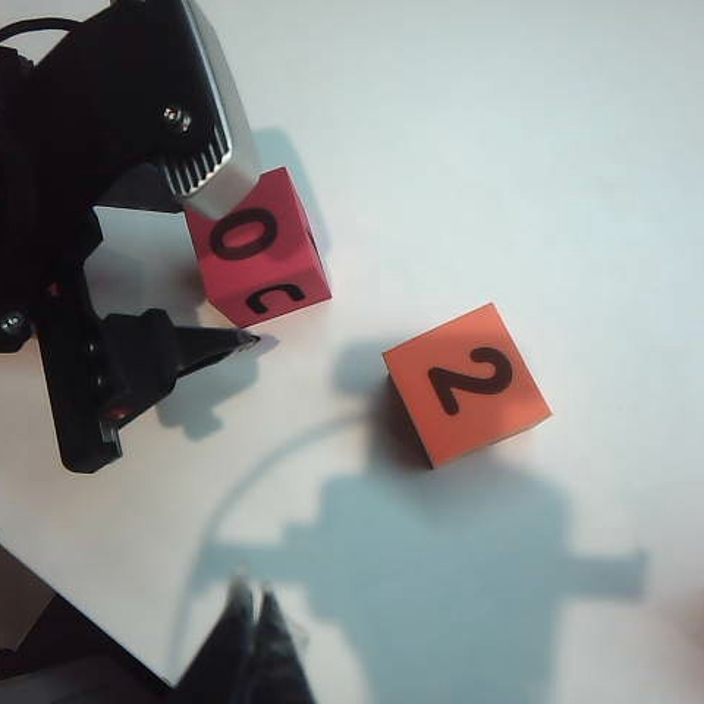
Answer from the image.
Q: How far do I shift left or right to line up with the orange block at (464, 382)? Report lengths in millimeters. Roughly is fine.
A: It comes to 65 mm right.
